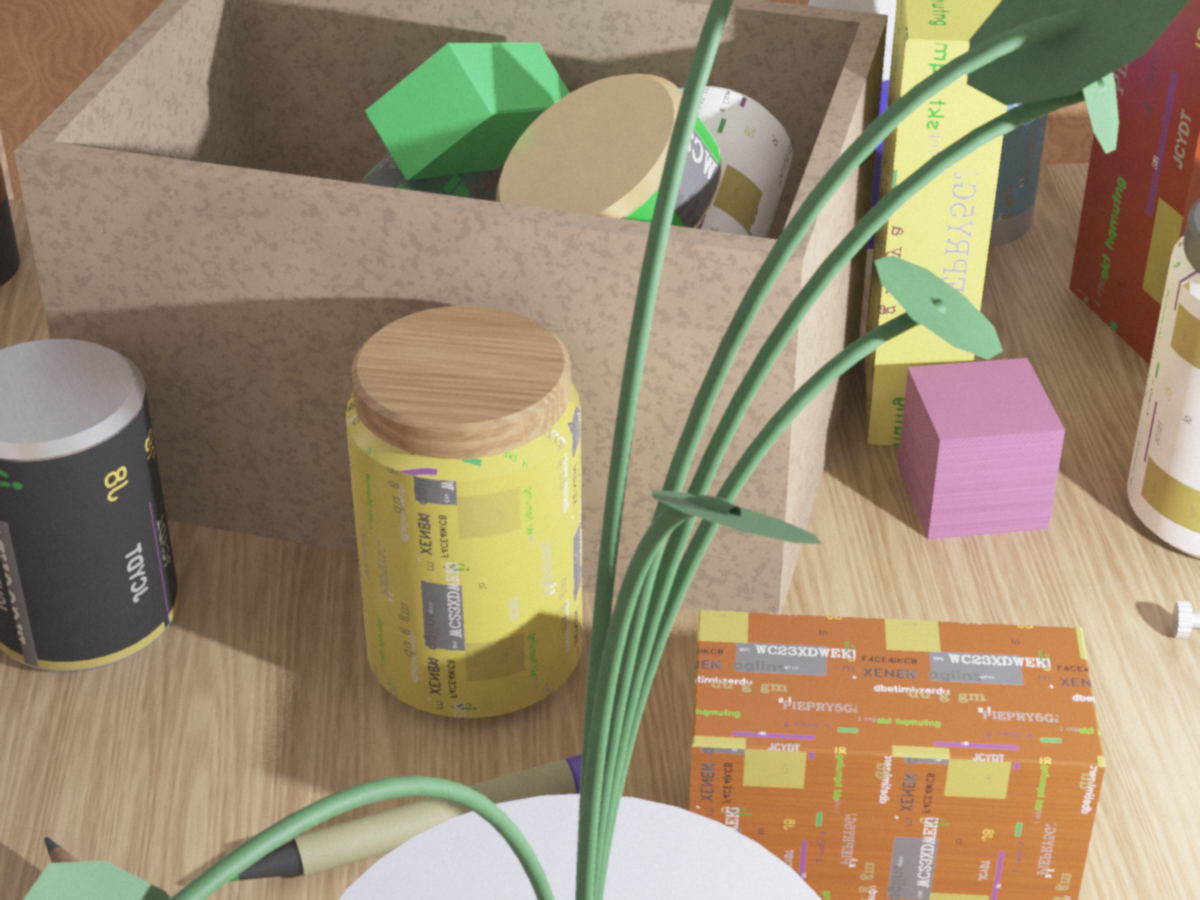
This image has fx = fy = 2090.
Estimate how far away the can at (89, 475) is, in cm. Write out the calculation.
Physical size ≈ 12.5 cm
Opposite edges: (89, 342), (89, 669)
Size in the image = 669 - 342 = 327 px
Depth = focal length · physical size / size in the image = 2090 · 12.5 / 327 = 79.9 cm
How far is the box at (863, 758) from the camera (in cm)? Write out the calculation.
Physical size ≈ 12.9 cm
Opposite edges: (692, 751), (1104, 770)
Size in the image = √((1104 - 692)² + (770 - 751)²) = 412 px
Depth = focal length · physical size / size in the image = 2090 · 12.9 / 412 = 65.4 cm
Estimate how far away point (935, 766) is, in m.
0.66
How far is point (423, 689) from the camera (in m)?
0.77
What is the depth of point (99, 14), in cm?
131.1
